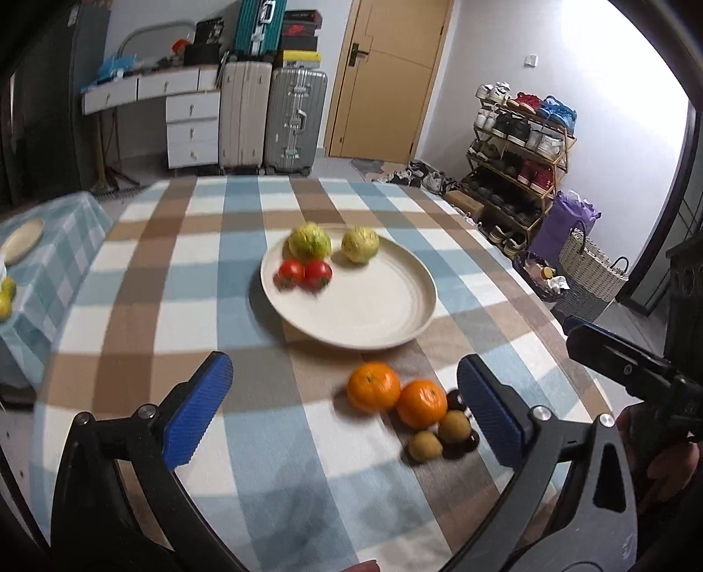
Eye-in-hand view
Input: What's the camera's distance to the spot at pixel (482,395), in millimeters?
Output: about 82 mm
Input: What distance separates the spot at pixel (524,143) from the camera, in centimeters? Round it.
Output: about 132 cm
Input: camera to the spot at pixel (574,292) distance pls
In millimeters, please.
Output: about 910 mm
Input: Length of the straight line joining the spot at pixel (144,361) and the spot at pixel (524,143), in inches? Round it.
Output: about 79 in
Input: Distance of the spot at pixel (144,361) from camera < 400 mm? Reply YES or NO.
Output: YES
